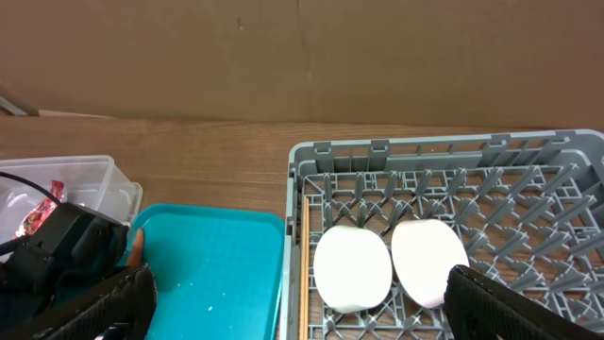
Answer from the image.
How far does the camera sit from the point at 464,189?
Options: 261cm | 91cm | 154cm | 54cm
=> 54cm
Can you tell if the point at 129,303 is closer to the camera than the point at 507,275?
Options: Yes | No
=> Yes
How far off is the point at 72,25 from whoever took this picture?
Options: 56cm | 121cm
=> 56cm
